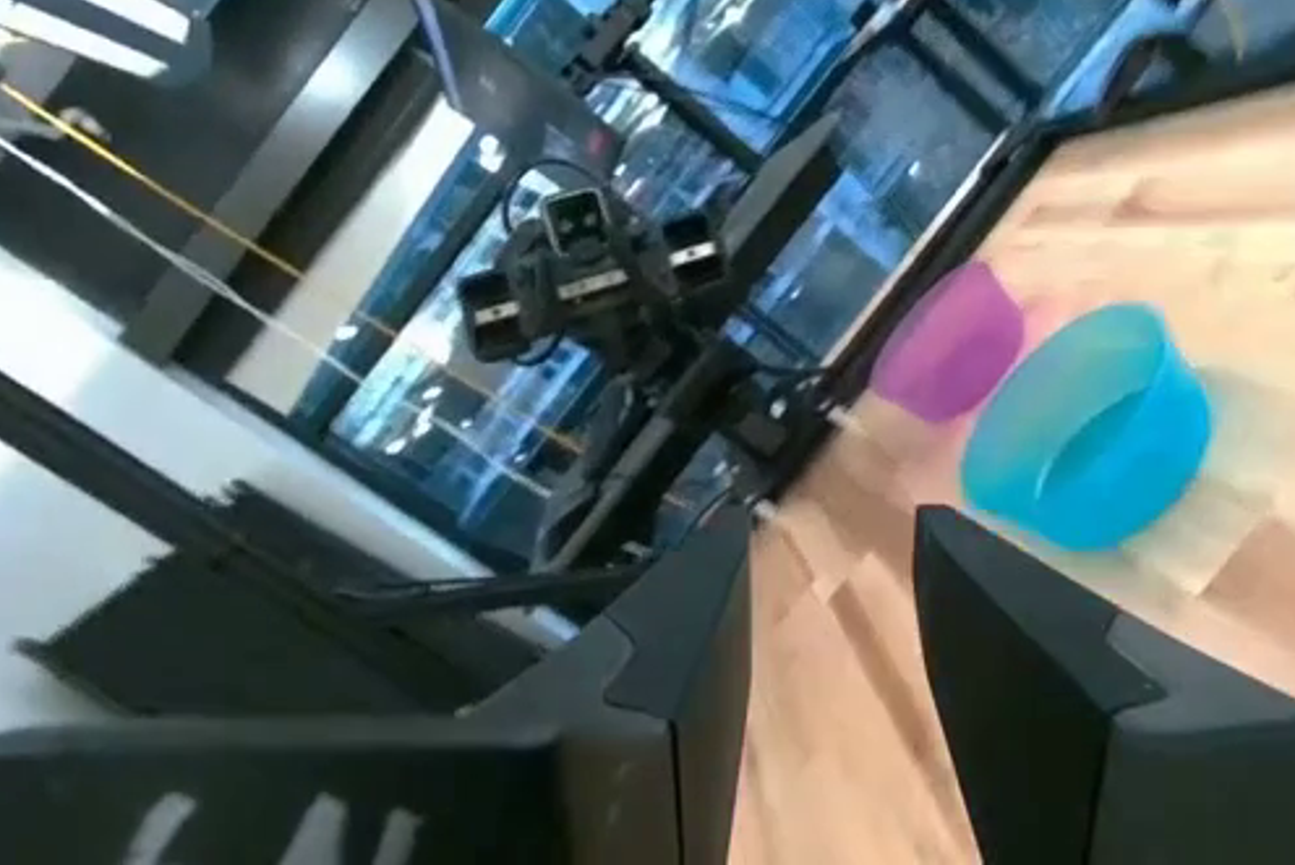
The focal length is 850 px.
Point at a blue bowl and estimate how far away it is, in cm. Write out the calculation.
Location: (1103, 390)
Endpoints: (1009, 521), (1177, 353)
Span in the image = √((1177 - 1009)² + (521 - 353)²) = 238 px
True span ≈ 11.3 cm
Depth = focal length × true span / span in the image = 850 × 11.3 / 238 = 40.4 cm
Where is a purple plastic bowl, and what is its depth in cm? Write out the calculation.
Location: (959, 341)
Endpoints: (899, 403), (1006, 296)
Span in the image = √((1006 - 899)² + (403 - 296)²) = 151 px
True span ≈ 10.2 cm
Depth = focal length × true span / span in the image = 850 × 10.2 / 151 = 57.4 cm
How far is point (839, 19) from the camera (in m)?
3.45
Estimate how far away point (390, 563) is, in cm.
343.1
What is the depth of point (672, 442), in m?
1.18
